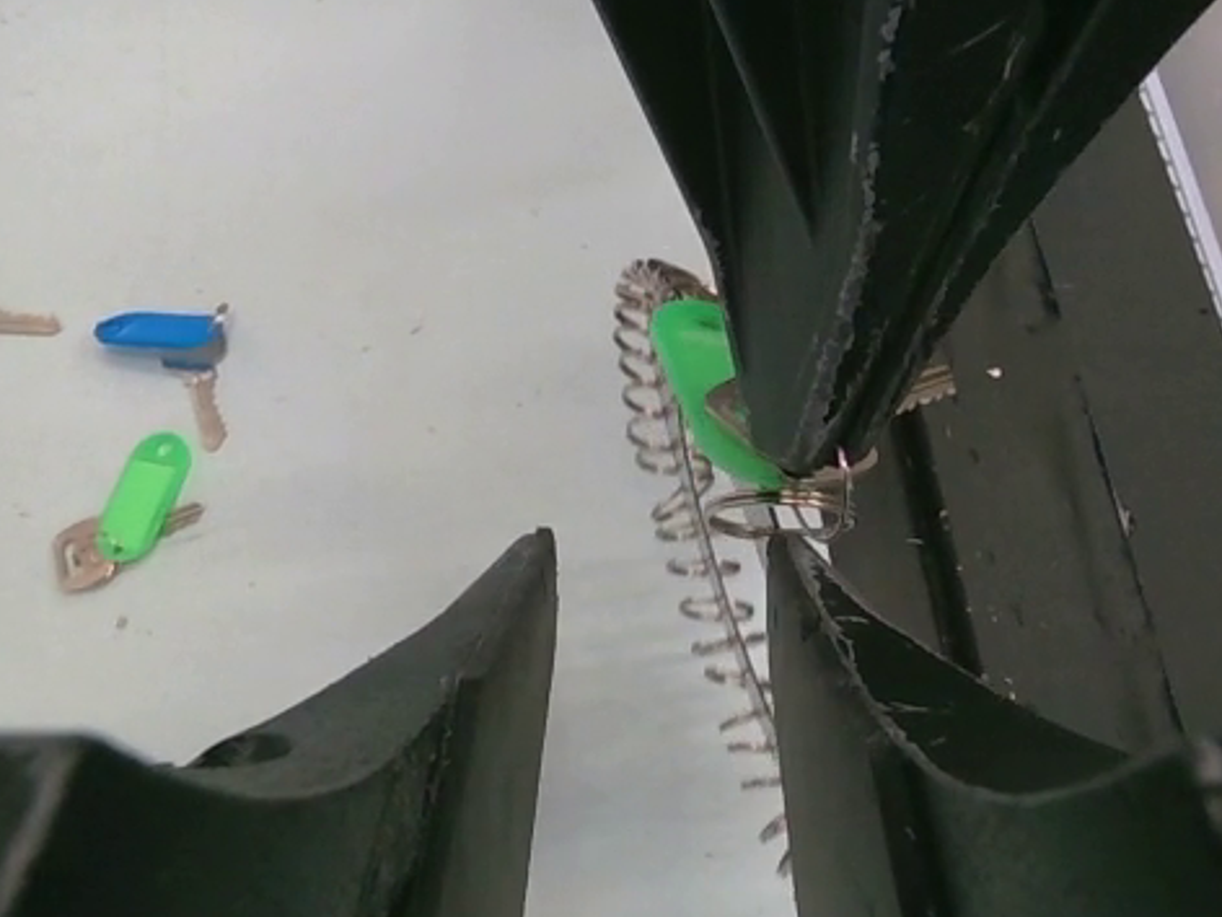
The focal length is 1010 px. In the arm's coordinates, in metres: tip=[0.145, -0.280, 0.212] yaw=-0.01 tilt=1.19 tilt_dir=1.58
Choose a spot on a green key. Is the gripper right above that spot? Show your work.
Green key: pixel (148, 490)
Going straight down, the gripper lands at: (689, 659)
Gap right in the picture ~ -0.192 m
Gap up in the picture ~ 0.059 m
Picture right, in the arm's axes = (cos(yaw), sin(yaw)) = (cos(-0.01), sin(-0.01)) = (1.000, -0.010)
Picture up, in the arm's axes = (-sin(yaw), cos(yaw)) = (0.010, 1.000)
Move = gap right * picture right + gap up * picture up = -0.192 * (1.000, -0.010) + 0.059 * (0.010, 1.000) = (-0.191, 0.061) m
New position = tip + move = (0.145, -0.280) + (-0.191, 0.061) = (-0.046, -0.219) m
Length of the move = sqrt((-0.191)**2 + 0.061**2) = 0.201 m
Lined up (within 0.02 m)? 0.201 >= 0.02, so no
